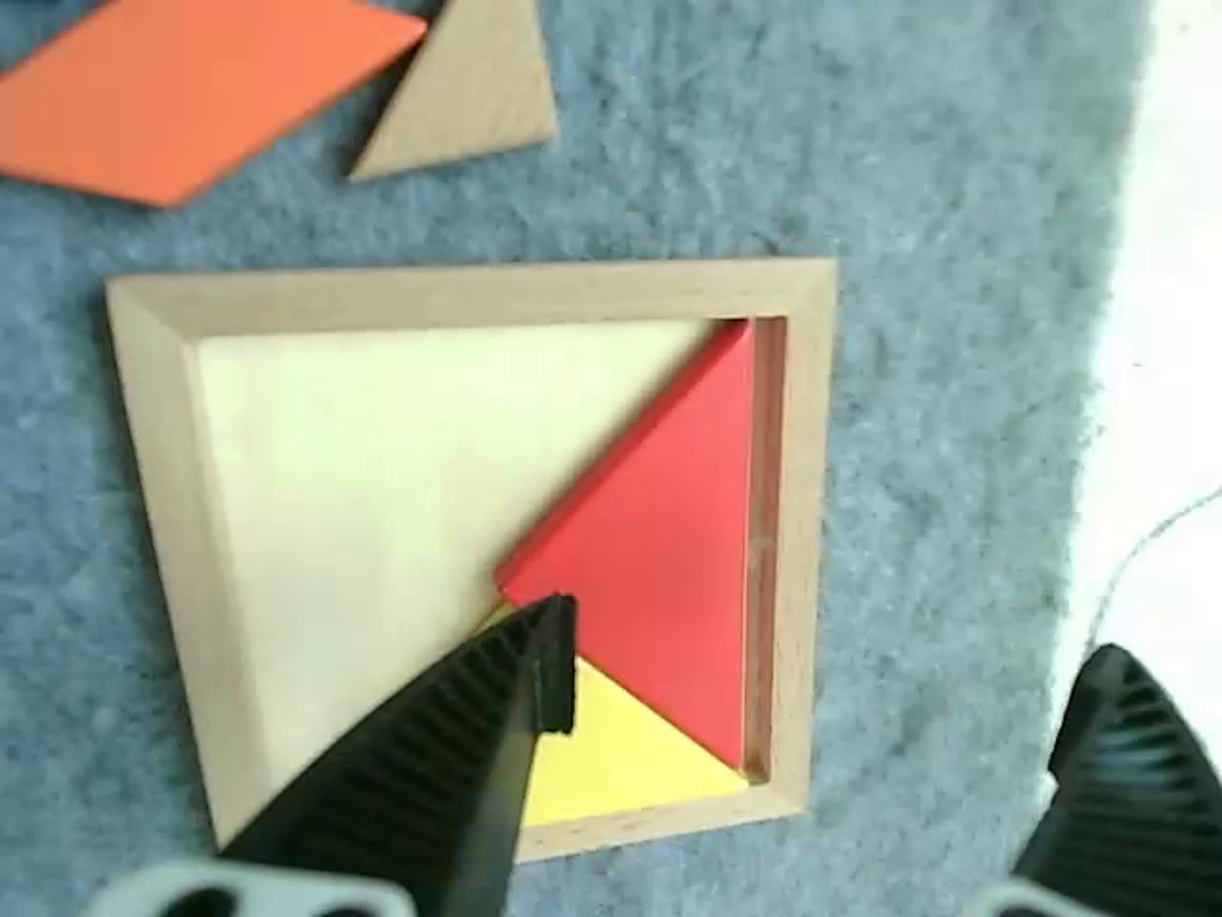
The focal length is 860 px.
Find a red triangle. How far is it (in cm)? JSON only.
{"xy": [657, 533], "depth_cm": 16.2}
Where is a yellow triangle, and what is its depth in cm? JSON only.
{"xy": [621, 755], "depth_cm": 17.3}
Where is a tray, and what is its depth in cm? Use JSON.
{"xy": [165, 516], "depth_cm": 14.2}
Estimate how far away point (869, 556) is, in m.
0.185
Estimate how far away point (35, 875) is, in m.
0.158
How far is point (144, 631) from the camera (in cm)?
15.2
